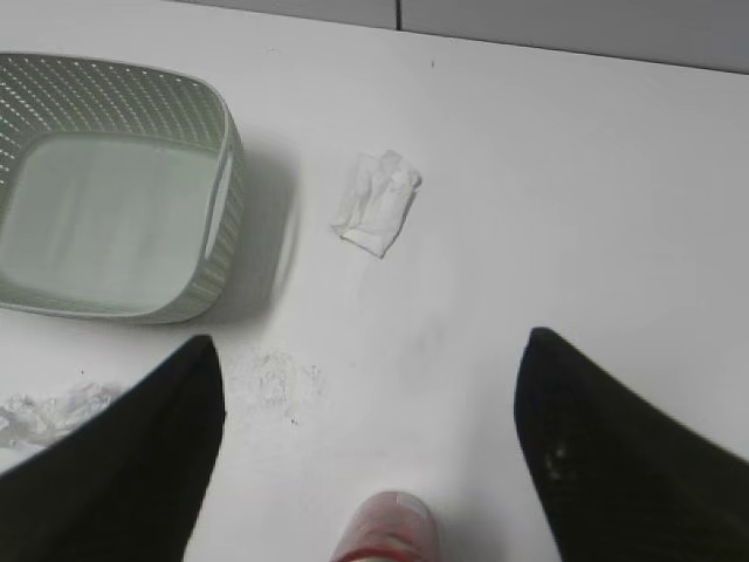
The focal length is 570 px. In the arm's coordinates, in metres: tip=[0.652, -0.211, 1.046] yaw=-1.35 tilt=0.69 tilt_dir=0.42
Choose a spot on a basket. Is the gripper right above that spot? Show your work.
Basket: at (228, 176)
Going straight down, the gripper lands at: (430, 395)
Error right in the picture ≈ -0.106 m
Error up in the picture ≈ 0.122 m
Picture right, in the arm's axes = (cos(yaw), sin(yaw)) = (cos(-1.35), sin(-1.35)) = (0.219, -0.976)
Picture up, in the arm's axes = (-sin(yaw), cos(yaw)) = (0.976, 0.219)
Move = error right · picture right + error up · picture up = -0.106 · (0.219, -0.976) + 0.122 · (0.976, 0.219) = (0.096, 0.130) m
New position = tip + move = (0.652, -0.211) + (0.096, 0.130) = (0.748, -0.081) m
Length of the move = √(0.096² + 0.130²) = 0.162 m
Lined up (within 0.02 m)? 0.162 ≥ 0.02, so no
